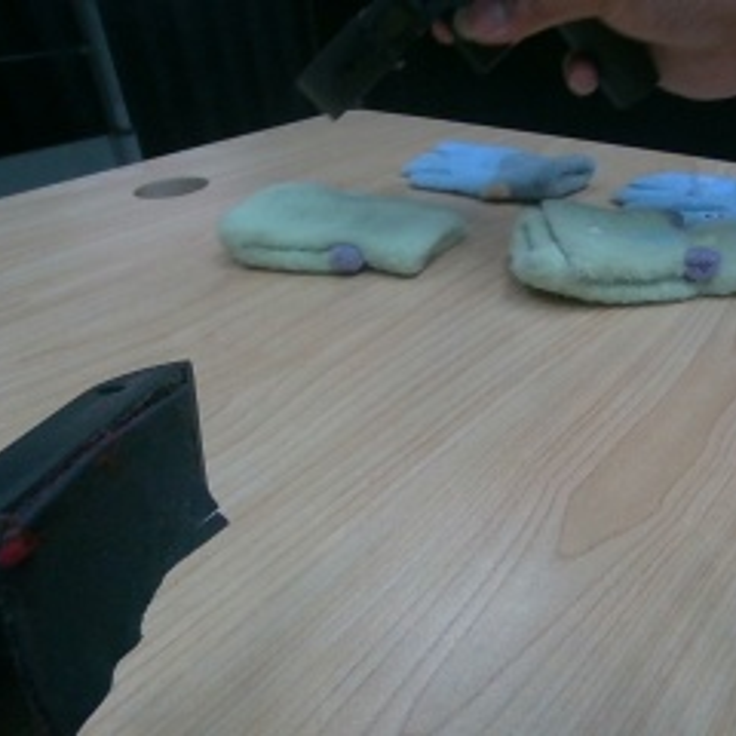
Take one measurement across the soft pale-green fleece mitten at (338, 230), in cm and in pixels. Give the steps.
True span ≈ 11.3 cm
Endpoints: (223, 219), (452, 242)
Apparent span = √((452 − 223)² + (242 − 219)²) = 230 px
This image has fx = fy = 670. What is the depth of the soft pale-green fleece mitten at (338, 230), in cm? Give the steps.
Depth = focal length × true span / apparent span = 670 × 11.3 / 230 = 32.9 cm
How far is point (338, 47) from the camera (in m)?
0.281
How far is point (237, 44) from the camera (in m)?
1.583
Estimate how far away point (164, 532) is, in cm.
8.1
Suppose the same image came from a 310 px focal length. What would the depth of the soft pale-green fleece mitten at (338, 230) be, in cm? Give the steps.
Depth = focal length × true span / apparent span = 310 × 11.3 / 230 = 15.2 cm
